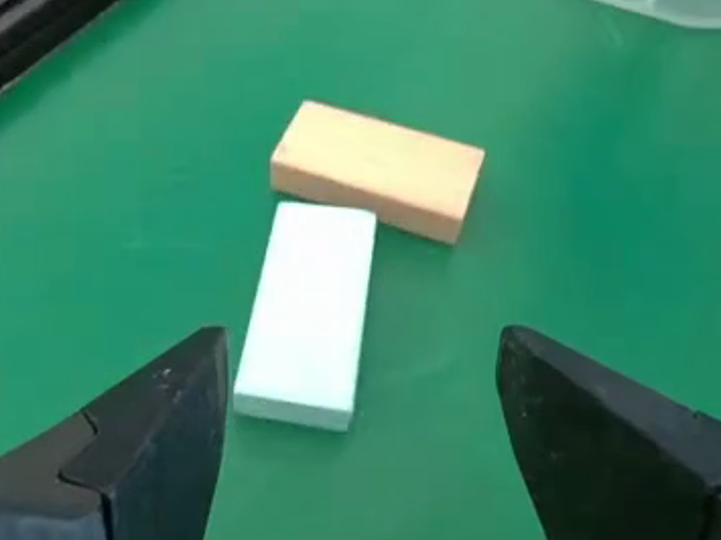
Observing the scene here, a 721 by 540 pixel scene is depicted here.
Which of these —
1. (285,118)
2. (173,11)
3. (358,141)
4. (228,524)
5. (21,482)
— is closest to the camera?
(21,482)

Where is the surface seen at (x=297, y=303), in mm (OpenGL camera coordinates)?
(-17, -9, -172)

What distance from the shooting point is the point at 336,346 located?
0.547 ft

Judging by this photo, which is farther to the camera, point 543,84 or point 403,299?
point 543,84

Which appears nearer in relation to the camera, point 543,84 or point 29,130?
point 29,130

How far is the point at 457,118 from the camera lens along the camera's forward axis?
23.6cm

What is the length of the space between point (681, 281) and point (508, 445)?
7.8 cm

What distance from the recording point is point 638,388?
8.5 centimetres

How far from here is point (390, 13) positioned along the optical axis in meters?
0.266

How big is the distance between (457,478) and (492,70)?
6.06 inches

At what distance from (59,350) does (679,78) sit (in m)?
0.236

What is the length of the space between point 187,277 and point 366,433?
0.228 ft

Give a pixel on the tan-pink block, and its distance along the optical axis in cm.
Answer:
(374,171), 20.0 cm

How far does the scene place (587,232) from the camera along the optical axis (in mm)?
212

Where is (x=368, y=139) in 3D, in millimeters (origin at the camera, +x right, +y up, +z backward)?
(2, 41, -206)

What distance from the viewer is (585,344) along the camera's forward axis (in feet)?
0.624

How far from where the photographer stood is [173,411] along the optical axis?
0.074 meters

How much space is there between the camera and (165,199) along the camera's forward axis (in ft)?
0.680
